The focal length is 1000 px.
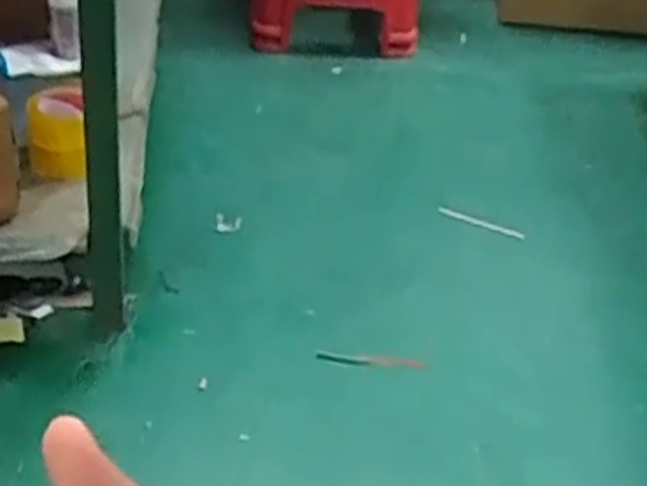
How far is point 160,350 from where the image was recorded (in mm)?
1301

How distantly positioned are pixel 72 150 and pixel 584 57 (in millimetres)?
1269

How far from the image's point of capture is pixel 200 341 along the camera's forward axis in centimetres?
133.1

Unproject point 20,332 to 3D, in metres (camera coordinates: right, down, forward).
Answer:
(-0.415, 0.122, 1.350)

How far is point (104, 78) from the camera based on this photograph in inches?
45.20

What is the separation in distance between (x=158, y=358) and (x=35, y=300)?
220 mm

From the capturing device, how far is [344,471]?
1.22m

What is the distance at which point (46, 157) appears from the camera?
141.9cm

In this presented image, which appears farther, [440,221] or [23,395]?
[440,221]

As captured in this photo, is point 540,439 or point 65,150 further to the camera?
point 65,150

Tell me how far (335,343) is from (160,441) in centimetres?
28.3

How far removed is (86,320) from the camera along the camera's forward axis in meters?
1.38

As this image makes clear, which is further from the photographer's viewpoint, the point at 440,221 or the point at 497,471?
the point at 440,221

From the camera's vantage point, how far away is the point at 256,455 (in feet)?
4.00

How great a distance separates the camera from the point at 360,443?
4.073ft

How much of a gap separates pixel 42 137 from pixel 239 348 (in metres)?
0.43

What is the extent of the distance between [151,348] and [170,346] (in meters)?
0.03

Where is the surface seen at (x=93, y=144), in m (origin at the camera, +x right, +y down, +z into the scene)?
(-0.283, -0.121, 1.218)

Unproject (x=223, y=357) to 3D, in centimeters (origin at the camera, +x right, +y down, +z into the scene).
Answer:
(-13.0, 14.8, 129.2)

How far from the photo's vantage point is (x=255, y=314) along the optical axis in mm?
1353

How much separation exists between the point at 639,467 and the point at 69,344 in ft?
2.49
